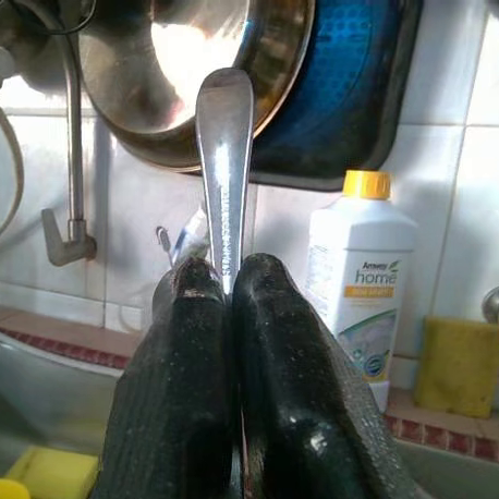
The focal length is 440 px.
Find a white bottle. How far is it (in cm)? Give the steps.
Position in the image: (363, 282)
Edge pixels: (306, 277), (402, 295)
Size in the image = √((402 - 306)² + (295 - 277)²) = 98 px
Actual size ≈ 8.5 cm
Depth = focal length × actual size / size in the image = 440 × 8.5 / 98 = 38.2 cm
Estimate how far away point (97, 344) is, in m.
0.542
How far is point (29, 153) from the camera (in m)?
0.588
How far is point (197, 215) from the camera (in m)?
0.440
